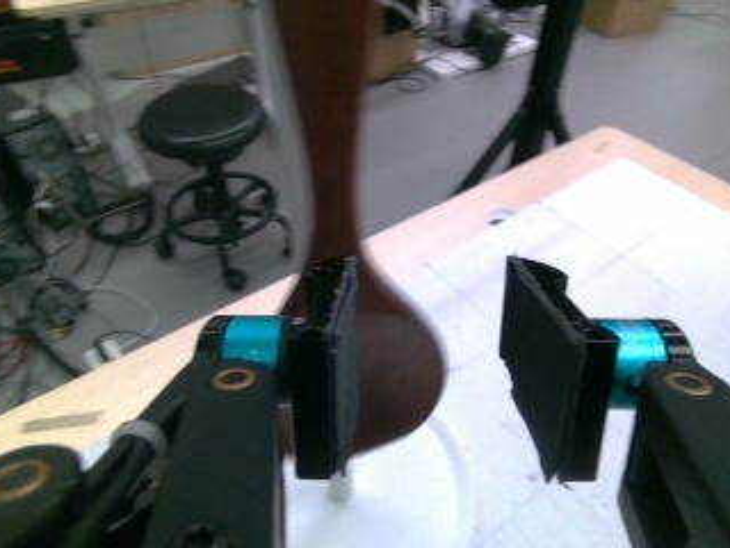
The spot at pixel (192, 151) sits 1154 mm from the camera.
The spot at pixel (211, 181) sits 1376 mm from the camera.
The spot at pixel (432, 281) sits 560 mm from the camera.
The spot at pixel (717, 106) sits 2203 mm from the camera.
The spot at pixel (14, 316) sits 1307 mm from the camera.
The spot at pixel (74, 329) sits 1318 mm from the camera.
